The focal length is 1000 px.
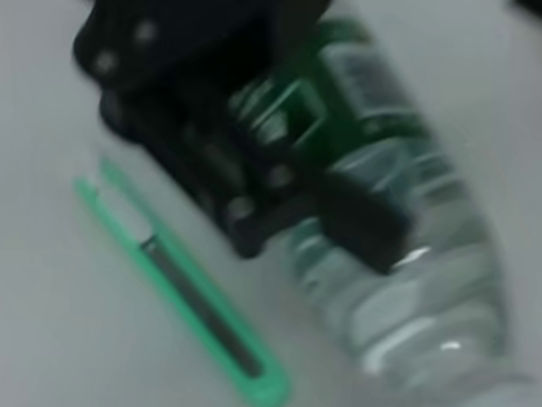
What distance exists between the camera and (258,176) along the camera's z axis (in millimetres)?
184

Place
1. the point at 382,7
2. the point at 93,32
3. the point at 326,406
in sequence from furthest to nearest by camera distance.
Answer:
the point at 382,7 > the point at 326,406 > the point at 93,32

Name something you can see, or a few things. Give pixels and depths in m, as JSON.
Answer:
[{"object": "bottle", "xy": [433, 283], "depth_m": 0.279}]

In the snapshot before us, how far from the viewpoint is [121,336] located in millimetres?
347

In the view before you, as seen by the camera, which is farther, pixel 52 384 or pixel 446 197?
pixel 52 384

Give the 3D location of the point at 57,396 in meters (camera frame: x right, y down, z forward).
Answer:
(-0.072, 0.065, 0.339)

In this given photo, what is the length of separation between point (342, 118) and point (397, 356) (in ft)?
0.244

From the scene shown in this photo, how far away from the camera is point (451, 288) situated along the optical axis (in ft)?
0.911

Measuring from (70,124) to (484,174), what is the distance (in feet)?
0.538

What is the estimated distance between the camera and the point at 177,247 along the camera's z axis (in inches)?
13.99

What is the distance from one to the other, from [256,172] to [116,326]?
0.180 m

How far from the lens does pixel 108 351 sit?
345mm

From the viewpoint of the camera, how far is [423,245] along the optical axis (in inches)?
11.12

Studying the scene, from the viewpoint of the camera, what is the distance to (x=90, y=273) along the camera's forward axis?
36.2cm

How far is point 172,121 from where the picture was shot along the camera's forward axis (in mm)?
189

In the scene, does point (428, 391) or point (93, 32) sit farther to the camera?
point (428, 391)

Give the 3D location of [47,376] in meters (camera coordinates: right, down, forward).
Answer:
(-0.077, 0.059, 0.344)

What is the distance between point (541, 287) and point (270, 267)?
0.303ft
